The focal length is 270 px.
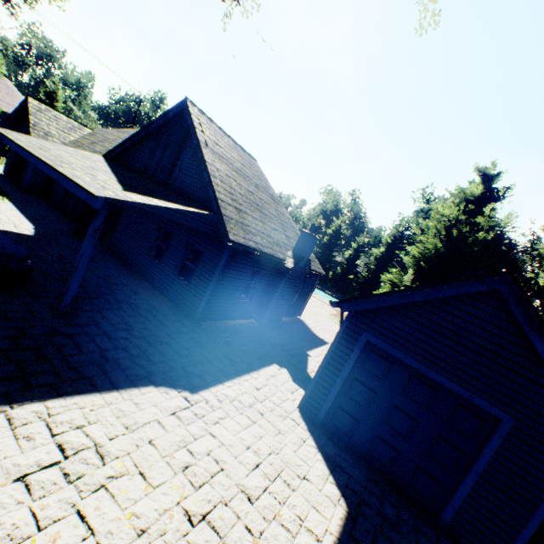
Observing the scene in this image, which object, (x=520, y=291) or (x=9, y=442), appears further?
(x=520, y=291)

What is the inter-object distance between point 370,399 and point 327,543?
11.0 ft

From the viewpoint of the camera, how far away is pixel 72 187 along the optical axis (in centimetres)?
714

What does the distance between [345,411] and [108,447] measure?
5690mm

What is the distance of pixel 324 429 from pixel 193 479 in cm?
429

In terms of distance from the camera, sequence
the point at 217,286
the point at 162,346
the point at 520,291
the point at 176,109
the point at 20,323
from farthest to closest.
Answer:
the point at 176,109, the point at 217,286, the point at 162,346, the point at 20,323, the point at 520,291

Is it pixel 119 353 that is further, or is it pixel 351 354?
pixel 351 354

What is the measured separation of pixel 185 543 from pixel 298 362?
26.3ft

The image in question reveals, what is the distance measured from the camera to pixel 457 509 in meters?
6.07

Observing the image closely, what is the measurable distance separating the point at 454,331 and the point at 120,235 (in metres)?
14.0

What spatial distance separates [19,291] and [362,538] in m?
9.62

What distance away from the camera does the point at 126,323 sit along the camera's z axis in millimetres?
8102

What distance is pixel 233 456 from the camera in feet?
17.6

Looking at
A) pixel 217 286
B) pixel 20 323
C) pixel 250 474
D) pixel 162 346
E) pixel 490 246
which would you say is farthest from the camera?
pixel 490 246

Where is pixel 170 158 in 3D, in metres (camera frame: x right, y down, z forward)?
(-4.57, -5.10, 12.23)

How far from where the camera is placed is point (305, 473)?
5812mm

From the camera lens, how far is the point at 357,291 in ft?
162

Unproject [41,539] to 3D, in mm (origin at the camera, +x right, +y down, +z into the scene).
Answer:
(-2617, 3031, 3084)

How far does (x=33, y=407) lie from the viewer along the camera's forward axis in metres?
4.45

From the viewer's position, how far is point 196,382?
7.00m

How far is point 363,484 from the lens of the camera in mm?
6332

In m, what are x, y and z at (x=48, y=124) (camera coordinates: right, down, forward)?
(-13.87, -9.17, 16.91)

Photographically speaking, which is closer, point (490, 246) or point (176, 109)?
point (176, 109)
